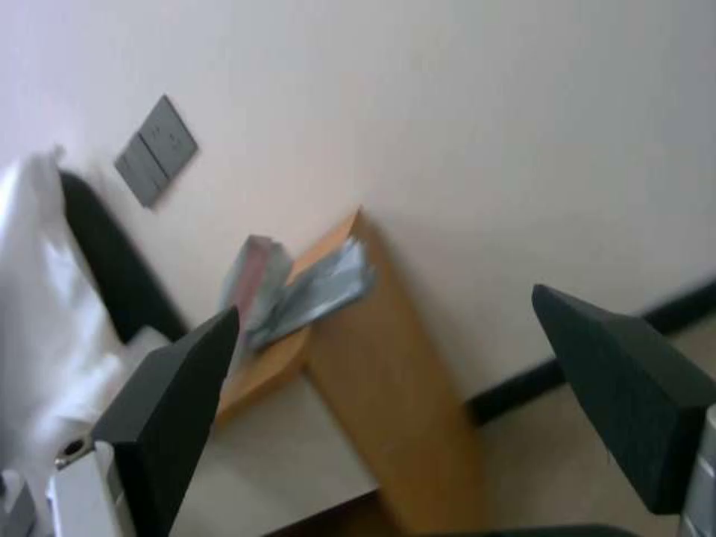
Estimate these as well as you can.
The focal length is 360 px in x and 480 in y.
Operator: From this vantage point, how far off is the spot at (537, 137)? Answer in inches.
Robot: 22.6 in
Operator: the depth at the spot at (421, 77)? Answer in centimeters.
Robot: 57.5 cm
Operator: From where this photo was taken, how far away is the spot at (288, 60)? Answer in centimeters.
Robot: 60.3 cm
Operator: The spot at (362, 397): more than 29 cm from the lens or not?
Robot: yes
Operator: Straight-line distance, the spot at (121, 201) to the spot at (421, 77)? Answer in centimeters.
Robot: 63.6 cm
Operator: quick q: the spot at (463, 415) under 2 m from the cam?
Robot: yes
